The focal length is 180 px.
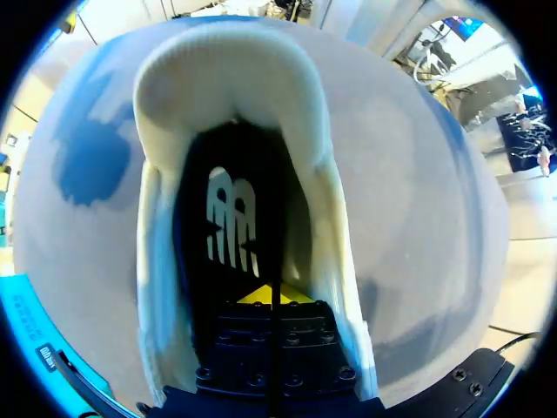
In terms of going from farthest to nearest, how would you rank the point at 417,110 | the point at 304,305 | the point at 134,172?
the point at 417,110 → the point at 134,172 → the point at 304,305

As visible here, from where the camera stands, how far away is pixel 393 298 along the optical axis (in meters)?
0.144

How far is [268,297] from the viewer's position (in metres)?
0.091

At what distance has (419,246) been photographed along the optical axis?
0.499ft

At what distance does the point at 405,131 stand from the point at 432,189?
0.253 feet

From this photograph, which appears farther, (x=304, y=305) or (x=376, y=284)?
(x=376, y=284)

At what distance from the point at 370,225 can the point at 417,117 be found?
0.601 ft

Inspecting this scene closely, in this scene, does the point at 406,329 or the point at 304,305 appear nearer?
the point at 304,305

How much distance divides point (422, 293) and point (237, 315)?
0.208m

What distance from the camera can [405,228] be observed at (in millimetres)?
152

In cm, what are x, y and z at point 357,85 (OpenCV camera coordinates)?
(9.5, -15.0, 16.4)

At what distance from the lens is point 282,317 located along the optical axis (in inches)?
2.68

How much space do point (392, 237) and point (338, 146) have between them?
99 millimetres

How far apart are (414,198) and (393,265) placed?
0.247 ft

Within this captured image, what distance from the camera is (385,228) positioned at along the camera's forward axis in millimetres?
149

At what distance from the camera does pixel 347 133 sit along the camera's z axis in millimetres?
154

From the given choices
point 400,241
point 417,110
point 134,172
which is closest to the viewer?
point 134,172

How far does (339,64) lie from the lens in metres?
0.166

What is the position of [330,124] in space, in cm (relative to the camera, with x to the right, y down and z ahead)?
(5.0, -8.3, 15.3)

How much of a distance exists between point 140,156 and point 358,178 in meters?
0.201

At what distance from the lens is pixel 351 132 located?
15.4 centimetres

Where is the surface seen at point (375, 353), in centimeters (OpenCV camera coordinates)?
(10.8, 15.4, 13.6)
